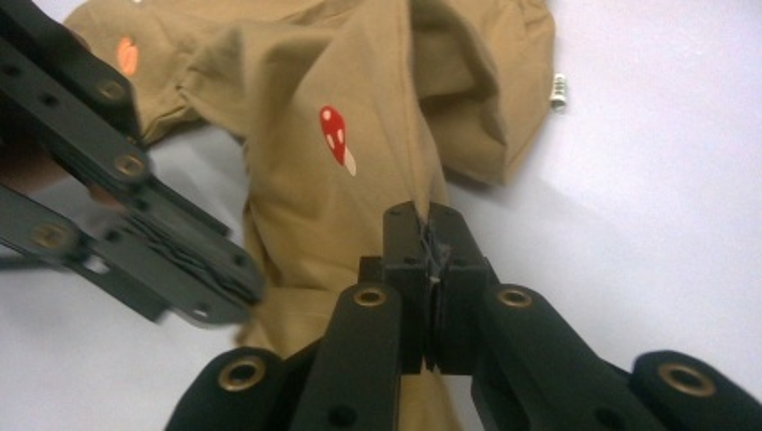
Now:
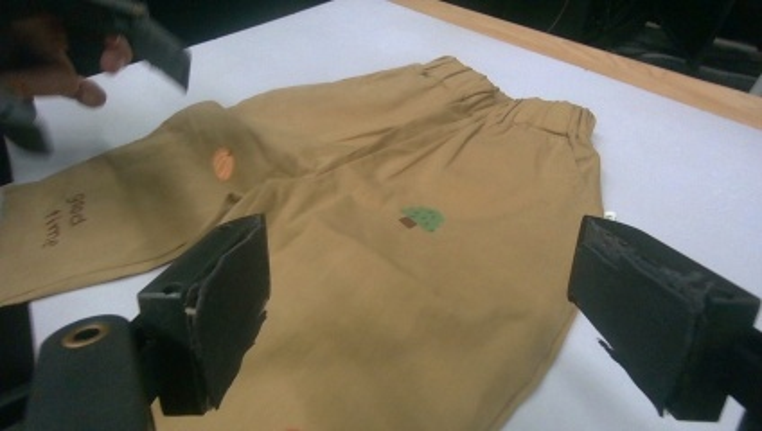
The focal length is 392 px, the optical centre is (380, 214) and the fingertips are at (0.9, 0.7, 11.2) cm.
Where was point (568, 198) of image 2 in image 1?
[516, 64]
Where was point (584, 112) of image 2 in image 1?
out of view
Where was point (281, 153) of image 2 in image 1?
[182, 30]
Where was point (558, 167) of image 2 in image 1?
[506, 35]
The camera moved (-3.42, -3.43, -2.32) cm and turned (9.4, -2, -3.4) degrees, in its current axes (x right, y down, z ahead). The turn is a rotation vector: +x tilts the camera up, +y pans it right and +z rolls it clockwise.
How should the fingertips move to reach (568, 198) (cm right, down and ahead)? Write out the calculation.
In image 1: (516, 64)
Lens distortion: small
Without the rotation = (516, 64) rotated by (-9.4, 2, 3.4) degrees = (531, 141)
Shift in y = 141 − 198 = -57 px
Pixels from centre = 141 − 214 = -73 px
Depth = (focal length × move down − pixels from centre × move ahead) / shift = (392 × (-3.43) − (-73) × (-2.32)) / (-57) = (-1344.56 − 169.36) / (-57) = -1513.92 / (-57) = 26.6 cm
Right of the camera = (x − centre x) × depth / focal length = (568 − 380) × 26.6 / 392 = 12.8 cm
Down from the camera = (y − centre y) × depth / focal length = (198 − 214) × 26.6 / 392 = -1.1 cm
From the fingertips = (right, down, depth) − fingertips = (12.8, -1.1, 26.6) − (0.9, 0.7, 11.2) = (11.9, -1.8, 15.4) cm
Between the fingers? no
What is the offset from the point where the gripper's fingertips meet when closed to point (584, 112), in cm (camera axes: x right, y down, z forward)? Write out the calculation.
In image 1: out of view, so can't triangulate
Depth ≈ 30.2 cm
Right of the camera ≈ 15.9 cm
Down from the camera ≈ -8.0 cm
From the fingertips = (right, down, depth) − fingertips = (15.9, -8.0, 30.2) − (0.9, 0.7, 11.2) = (15.0, -8.7, 19.0) cm
Between the fingers? no
